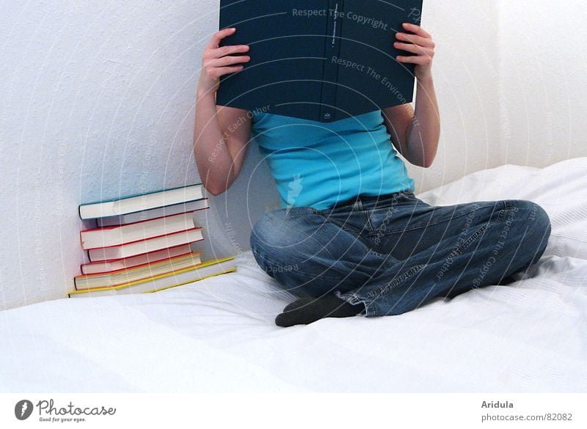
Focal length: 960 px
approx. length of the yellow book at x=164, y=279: 29 centimetres.
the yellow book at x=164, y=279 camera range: 162 centimetres.
